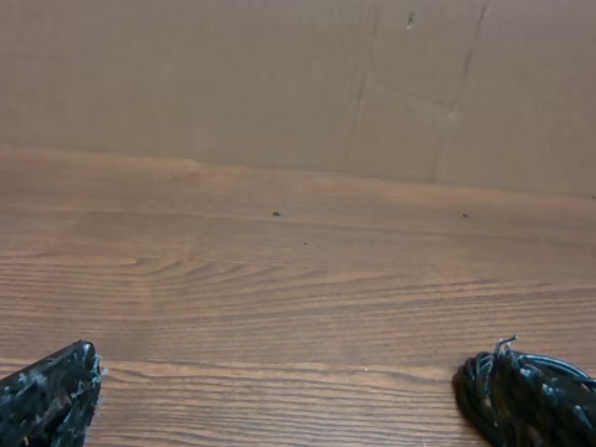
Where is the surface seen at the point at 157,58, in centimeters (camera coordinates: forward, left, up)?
(53.2, 18.6, 21.7)

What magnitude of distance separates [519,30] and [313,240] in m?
0.420

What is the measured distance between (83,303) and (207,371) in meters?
0.124

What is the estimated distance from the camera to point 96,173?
1.724 ft

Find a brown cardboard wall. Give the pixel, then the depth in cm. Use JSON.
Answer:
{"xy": [277, 75], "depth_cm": 55.6}

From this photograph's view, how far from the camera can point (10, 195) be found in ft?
1.492

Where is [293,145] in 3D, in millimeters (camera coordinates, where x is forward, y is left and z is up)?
(605, 6, 116)

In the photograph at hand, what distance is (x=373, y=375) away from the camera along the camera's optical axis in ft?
0.996

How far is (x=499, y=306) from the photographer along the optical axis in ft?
1.296

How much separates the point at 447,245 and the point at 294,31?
0.338 meters

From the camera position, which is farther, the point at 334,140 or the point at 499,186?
the point at 499,186

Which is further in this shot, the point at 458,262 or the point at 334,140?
the point at 334,140

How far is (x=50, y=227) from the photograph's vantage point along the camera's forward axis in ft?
1.351

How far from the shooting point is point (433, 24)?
541 millimetres

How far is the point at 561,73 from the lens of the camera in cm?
58.5

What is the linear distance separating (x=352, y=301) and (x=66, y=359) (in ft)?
1.018

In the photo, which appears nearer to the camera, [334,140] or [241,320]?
[241,320]

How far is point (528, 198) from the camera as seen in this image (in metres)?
0.648
